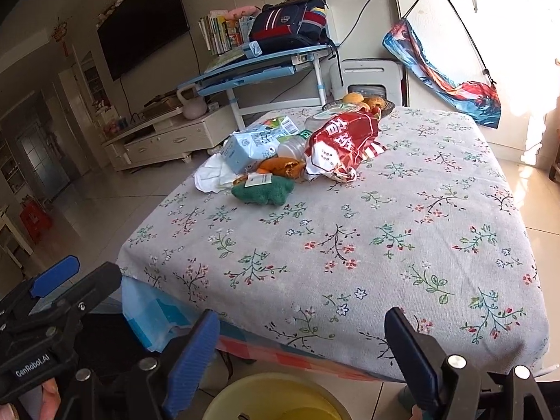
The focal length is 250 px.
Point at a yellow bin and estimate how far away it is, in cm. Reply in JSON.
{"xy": [264, 407], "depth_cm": 38.7}
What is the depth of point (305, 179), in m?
0.317
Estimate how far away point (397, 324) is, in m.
0.097
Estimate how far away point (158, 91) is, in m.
1.618
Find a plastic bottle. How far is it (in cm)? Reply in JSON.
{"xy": [294, 146], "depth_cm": 30.6}
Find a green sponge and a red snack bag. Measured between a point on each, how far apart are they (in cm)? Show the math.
Green sponge: at (276, 192), depth ~ 27.1 cm
Red snack bag: at (339, 146), depth ~ 28.9 cm
Offset in the image plane ~ 9.8 cm
Depth offset = 28.9 - 27.1 = 1.8 cm
Straight-line distance = sqrt(offset in the image plane**2 + depth offset**2) = sqrt(9.8**2 + 1.8**2) = 10.0 cm
